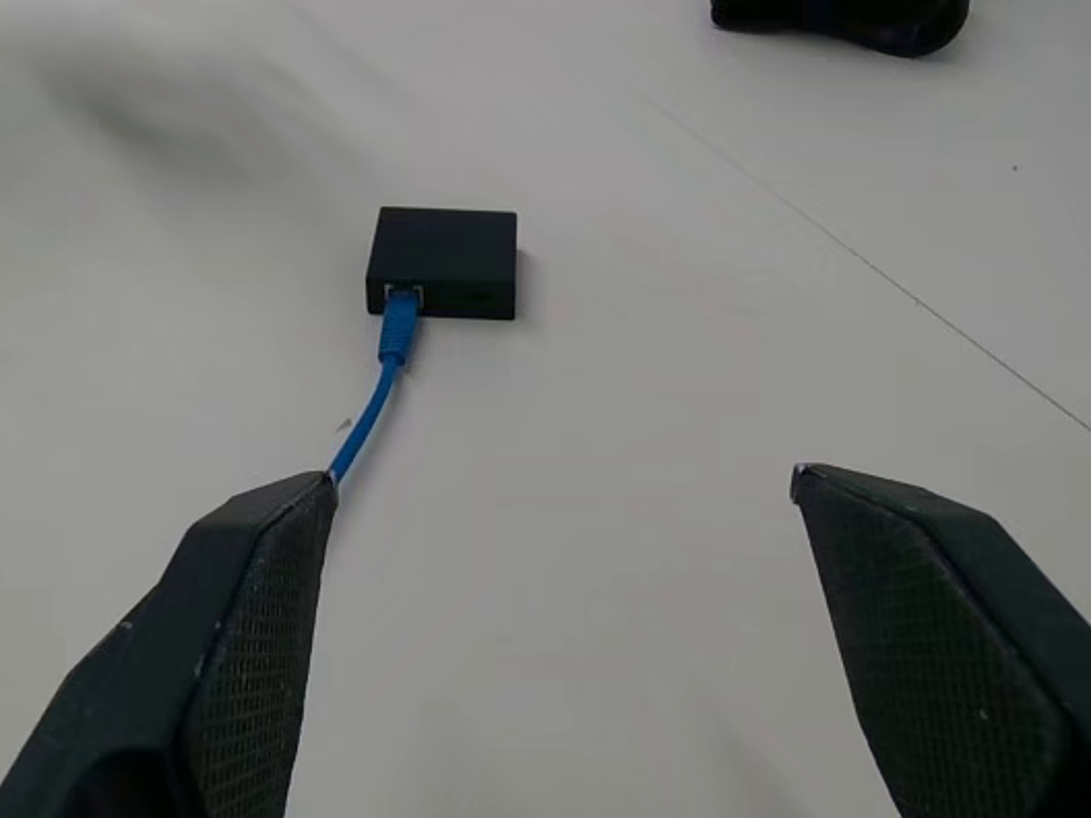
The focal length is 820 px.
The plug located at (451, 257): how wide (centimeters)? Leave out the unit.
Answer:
5.1
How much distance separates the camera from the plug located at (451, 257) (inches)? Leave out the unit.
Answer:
11.5
